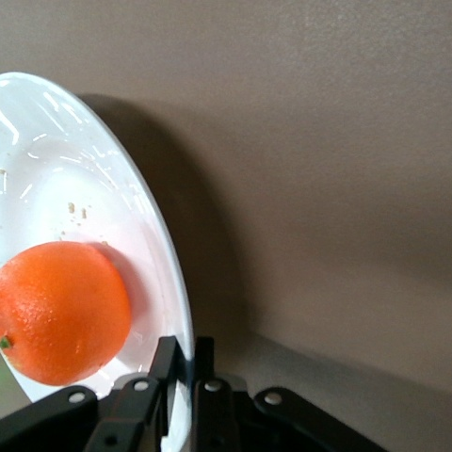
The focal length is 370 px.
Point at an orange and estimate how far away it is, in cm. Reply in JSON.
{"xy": [57, 298], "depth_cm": 16.7}
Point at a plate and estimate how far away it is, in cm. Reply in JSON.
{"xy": [43, 173], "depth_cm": 21.3}
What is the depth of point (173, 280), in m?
0.132
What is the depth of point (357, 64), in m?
0.112
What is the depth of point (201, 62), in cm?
14.4
